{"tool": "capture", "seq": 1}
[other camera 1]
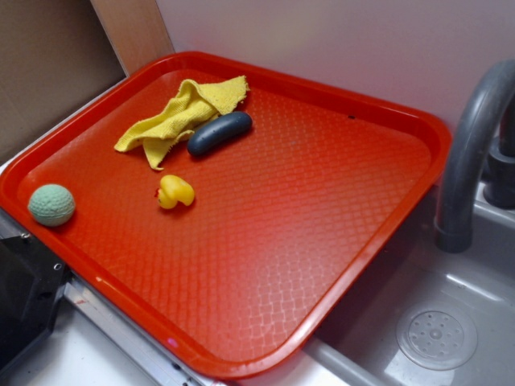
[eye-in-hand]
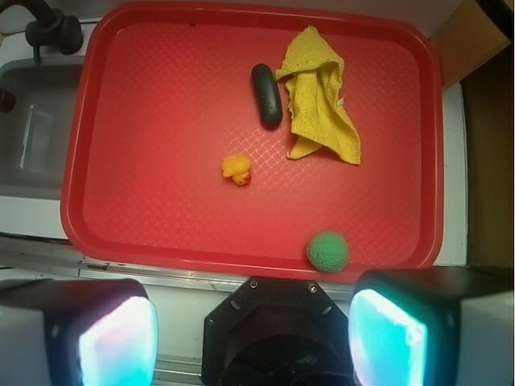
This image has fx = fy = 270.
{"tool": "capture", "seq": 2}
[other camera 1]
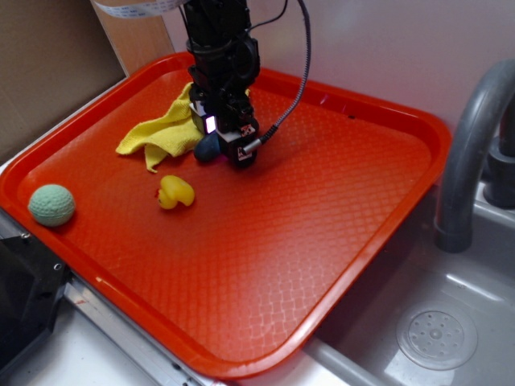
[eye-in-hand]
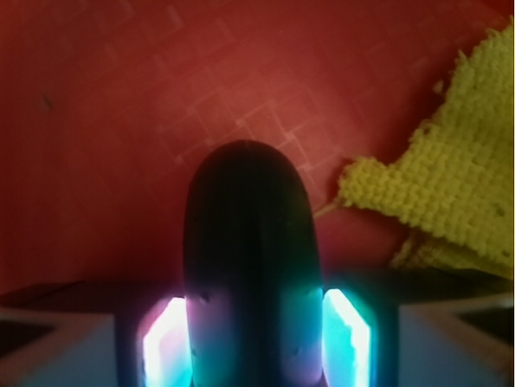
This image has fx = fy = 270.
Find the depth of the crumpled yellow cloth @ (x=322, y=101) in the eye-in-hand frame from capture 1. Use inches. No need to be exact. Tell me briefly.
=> Looks like 11 inches.
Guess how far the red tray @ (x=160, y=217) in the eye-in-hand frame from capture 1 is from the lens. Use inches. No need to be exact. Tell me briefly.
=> Close to 11 inches.
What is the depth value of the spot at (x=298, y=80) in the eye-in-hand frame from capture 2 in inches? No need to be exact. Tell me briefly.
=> Maybe 3 inches.
